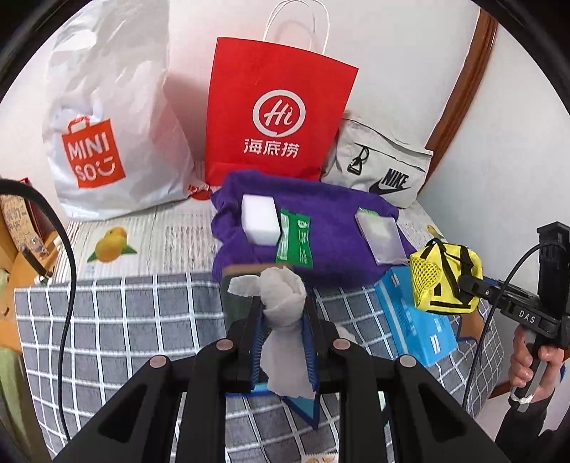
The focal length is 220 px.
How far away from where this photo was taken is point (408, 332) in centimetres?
24.9

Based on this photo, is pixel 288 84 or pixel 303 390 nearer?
pixel 303 390

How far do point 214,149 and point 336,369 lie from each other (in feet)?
1.204

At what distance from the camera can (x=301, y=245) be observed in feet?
1.101

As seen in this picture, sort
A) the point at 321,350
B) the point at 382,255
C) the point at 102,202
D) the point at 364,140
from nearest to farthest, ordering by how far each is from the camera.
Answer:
the point at 321,350 < the point at 102,202 < the point at 382,255 < the point at 364,140

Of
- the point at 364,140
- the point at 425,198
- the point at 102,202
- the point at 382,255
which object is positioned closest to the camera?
the point at 102,202

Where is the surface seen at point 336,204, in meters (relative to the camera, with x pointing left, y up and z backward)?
(-0.115, 0.090, -0.439)

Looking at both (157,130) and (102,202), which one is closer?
(157,130)

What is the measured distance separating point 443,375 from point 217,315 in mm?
374

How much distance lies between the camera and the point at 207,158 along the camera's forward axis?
13.77 inches

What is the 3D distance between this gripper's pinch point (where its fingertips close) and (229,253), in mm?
138

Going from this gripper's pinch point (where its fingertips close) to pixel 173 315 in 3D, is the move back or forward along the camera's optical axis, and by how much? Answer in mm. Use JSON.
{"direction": "forward", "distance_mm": 90}

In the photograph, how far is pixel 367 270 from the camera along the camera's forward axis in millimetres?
301

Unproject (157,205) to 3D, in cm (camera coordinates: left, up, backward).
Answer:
(21.1, 7.2, -32.8)

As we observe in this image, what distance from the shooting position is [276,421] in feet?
0.595

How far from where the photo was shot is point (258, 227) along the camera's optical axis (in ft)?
0.991

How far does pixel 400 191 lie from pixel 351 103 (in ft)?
0.854

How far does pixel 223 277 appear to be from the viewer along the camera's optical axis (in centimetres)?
21.7

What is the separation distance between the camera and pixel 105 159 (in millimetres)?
188

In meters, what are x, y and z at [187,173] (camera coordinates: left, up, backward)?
(0.162, 0.127, -0.340)

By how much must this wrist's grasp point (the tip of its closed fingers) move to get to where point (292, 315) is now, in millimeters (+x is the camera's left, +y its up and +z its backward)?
(-6, 1, 23)

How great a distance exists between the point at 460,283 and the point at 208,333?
28.4 centimetres

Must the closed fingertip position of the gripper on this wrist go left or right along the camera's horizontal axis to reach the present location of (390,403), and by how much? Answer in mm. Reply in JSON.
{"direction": "right", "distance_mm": 41}

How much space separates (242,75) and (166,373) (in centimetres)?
34.6

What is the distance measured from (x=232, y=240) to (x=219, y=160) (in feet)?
0.593

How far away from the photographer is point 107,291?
0.198 metres
